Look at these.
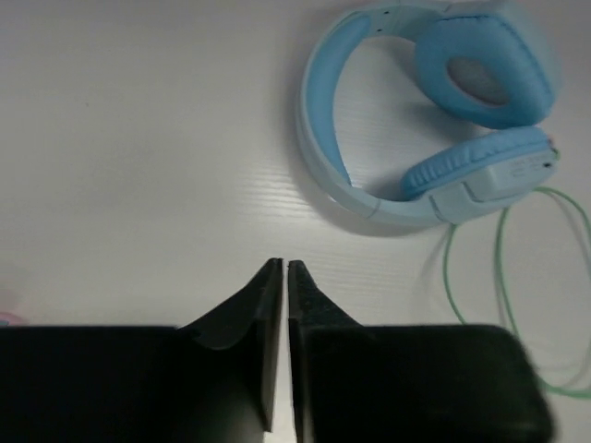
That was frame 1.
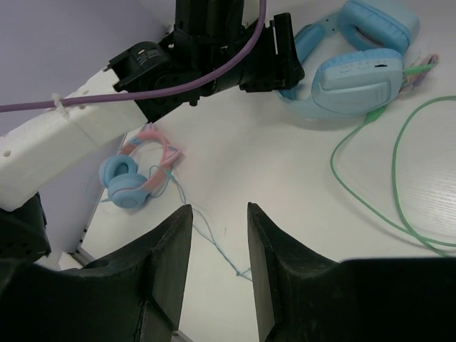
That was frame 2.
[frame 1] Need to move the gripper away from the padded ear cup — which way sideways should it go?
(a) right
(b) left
b
